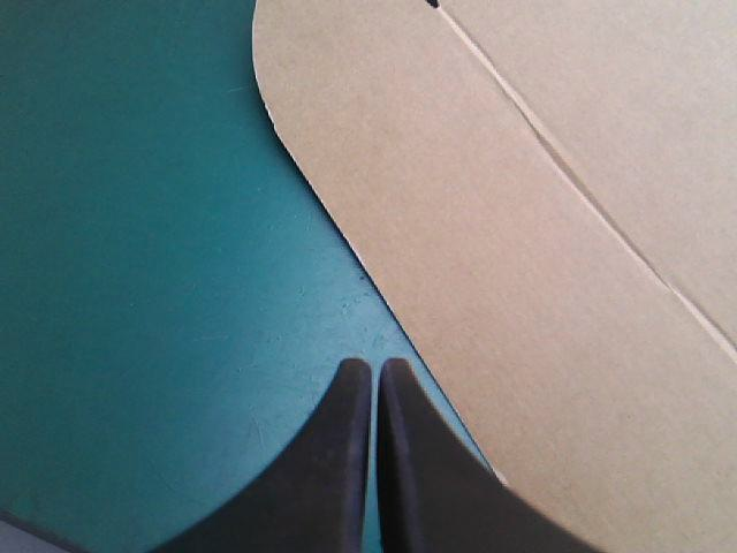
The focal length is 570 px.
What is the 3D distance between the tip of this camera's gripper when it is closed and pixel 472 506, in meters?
0.055

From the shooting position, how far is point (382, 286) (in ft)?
0.856

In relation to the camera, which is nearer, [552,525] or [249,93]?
[552,525]

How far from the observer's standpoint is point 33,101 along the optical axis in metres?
0.299

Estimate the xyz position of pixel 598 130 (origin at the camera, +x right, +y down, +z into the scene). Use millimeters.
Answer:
(117, -60, 290)

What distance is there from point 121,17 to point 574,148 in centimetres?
25.4

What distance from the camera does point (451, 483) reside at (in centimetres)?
7.5

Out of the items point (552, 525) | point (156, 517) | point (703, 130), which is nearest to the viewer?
point (552, 525)

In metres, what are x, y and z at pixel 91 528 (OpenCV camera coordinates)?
(-0.108, 0.109, 0.224)

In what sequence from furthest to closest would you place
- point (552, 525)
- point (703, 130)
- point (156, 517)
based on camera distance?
1. point (703, 130)
2. point (156, 517)
3. point (552, 525)

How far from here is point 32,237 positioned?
0.271 metres

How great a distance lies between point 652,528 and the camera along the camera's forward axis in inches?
8.61

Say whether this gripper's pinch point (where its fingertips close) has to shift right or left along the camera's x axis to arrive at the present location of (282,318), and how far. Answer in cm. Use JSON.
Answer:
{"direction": "left", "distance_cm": 3.9}

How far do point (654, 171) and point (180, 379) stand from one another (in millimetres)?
243

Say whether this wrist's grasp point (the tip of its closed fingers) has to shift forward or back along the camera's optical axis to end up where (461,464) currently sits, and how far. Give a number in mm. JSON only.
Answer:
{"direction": "back", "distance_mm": 42}

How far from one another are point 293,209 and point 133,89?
11.1 centimetres

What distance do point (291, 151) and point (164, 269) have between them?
84mm

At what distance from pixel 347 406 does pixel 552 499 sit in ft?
0.546

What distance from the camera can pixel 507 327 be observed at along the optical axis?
0.820 feet

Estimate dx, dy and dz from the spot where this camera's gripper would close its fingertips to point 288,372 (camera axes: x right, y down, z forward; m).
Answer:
(-0.036, 0.021, 0.126)

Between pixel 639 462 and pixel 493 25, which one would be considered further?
pixel 493 25

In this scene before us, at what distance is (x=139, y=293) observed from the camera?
26.2 centimetres

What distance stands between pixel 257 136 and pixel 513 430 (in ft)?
0.608

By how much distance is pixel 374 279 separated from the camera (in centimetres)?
26.2

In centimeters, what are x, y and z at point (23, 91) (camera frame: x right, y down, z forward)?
(-18.0, -8.3, 30.1)

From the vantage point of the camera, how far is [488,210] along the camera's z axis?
0.275 m
